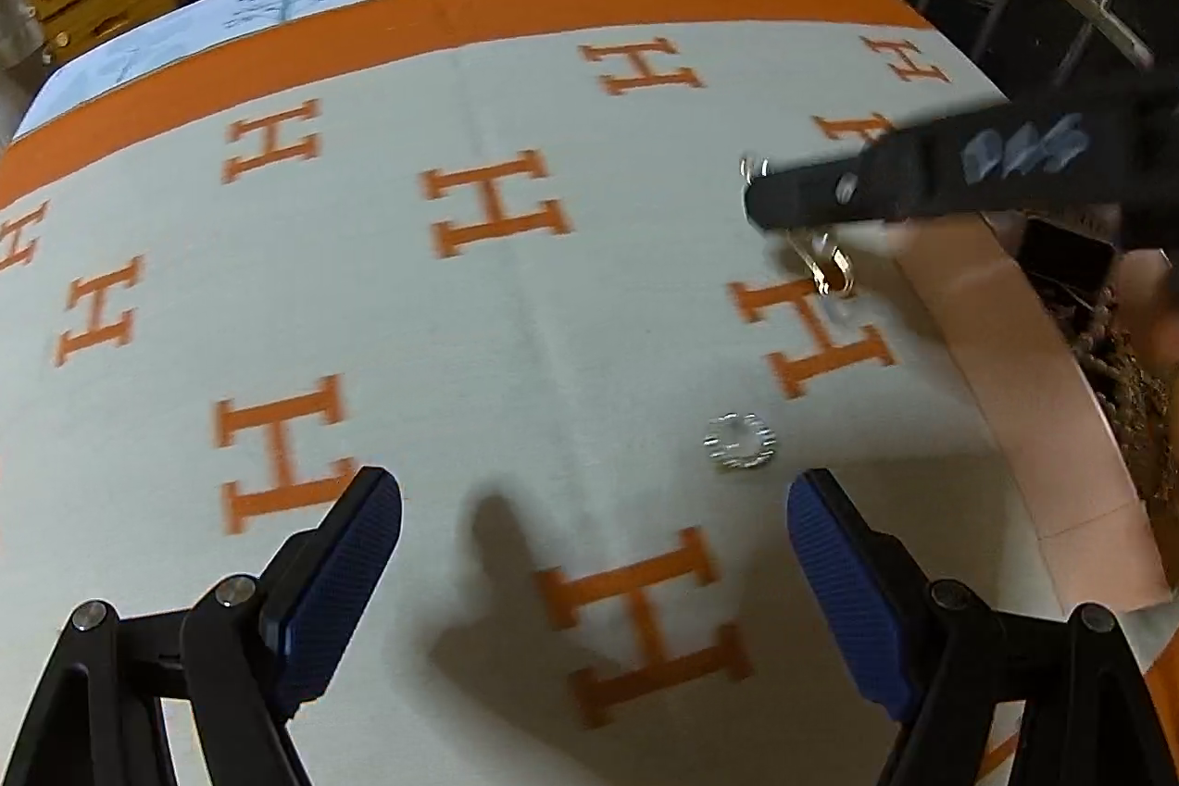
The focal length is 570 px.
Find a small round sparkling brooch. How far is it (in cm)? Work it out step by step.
Position in the image: (740, 442)
Opposite edges: (738, 413), (742, 470)
Size in pixels = √((742 − 738)² + (470 − 413)²) = 57 px
Physical size ≈ 1.7 cm
Distance from the camera = focal length × physical size / size in pixels = 570 × 1.7 / 57 = 17.0 cm
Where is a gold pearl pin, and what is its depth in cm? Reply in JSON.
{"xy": [823, 264], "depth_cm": 19.3}
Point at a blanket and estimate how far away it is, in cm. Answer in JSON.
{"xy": [425, 347], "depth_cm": 17.0}
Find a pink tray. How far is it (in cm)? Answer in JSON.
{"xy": [1036, 403], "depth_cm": 14.0}
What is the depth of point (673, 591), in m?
0.14
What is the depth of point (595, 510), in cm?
14.8
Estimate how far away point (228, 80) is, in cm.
24.3
